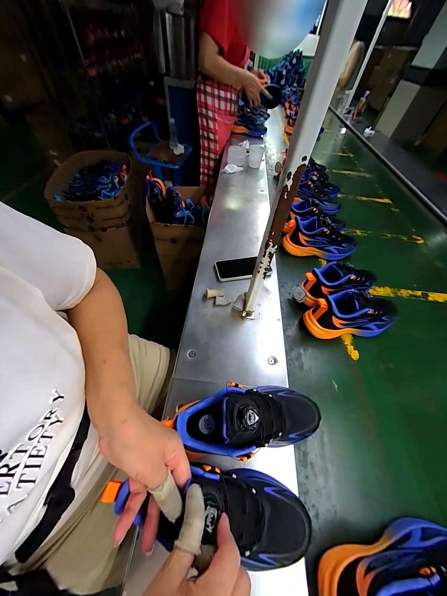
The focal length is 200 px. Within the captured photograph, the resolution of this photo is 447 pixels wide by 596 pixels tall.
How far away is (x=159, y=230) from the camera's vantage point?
3.279 feet

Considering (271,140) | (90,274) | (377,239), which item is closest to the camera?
(90,274)

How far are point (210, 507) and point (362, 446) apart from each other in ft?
1.080

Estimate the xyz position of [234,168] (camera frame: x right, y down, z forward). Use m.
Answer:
(0.054, -0.641, 0.978)

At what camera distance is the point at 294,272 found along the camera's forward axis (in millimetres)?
632

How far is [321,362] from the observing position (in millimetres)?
462

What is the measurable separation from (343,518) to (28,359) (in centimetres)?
48.7

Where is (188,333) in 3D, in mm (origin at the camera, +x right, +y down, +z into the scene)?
(-81, 83, 462)

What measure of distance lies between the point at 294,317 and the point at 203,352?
0.262 m

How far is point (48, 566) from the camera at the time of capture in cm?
26.1

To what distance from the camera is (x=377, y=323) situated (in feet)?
1.591

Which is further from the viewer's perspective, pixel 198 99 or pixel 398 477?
pixel 198 99

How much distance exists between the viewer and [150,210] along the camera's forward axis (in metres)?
1.093

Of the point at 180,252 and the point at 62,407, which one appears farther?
the point at 180,252

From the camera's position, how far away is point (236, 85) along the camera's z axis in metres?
1.052

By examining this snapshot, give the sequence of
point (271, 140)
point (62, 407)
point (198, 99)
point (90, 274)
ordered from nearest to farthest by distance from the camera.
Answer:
1. point (62, 407)
2. point (90, 274)
3. point (198, 99)
4. point (271, 140)

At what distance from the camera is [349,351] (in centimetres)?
48.3

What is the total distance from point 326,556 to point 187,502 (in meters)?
0.249

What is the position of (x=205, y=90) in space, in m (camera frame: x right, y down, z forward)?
(-0.094, -1.057, 1.005)

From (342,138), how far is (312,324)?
2086 millimetres

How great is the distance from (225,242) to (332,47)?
0.532 meters

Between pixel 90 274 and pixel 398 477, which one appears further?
pixel 398 477

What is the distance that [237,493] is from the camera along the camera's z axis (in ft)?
0.798
